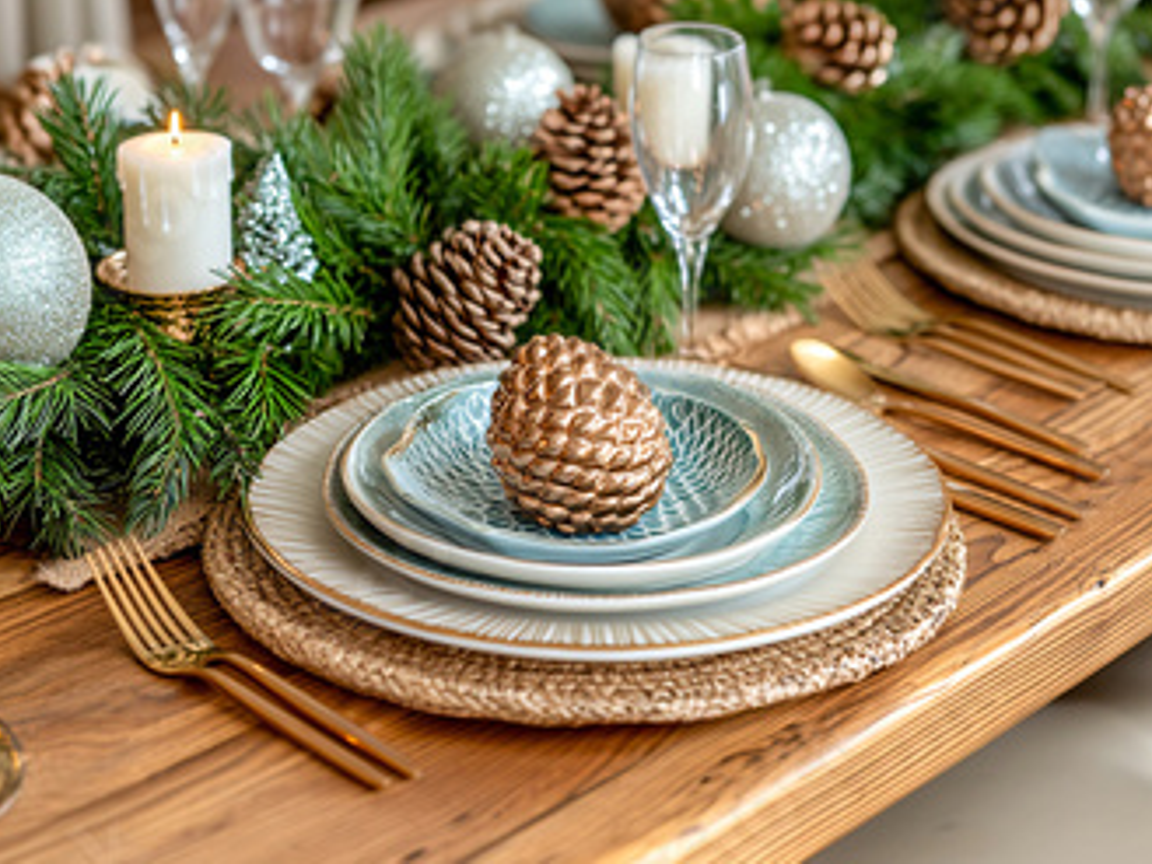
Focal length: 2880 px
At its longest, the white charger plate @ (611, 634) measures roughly 1.0 ft.
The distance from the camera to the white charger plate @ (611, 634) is 4.2 ft.
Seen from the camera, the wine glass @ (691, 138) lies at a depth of 5.0 ft.
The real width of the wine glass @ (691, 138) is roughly 0.2 ft.
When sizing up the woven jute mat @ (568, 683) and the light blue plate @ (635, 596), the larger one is the woven jute mat.
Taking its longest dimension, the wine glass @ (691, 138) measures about 0.5 ft.
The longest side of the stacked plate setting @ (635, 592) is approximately 1.1 ft.
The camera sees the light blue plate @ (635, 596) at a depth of 4.3 ft.
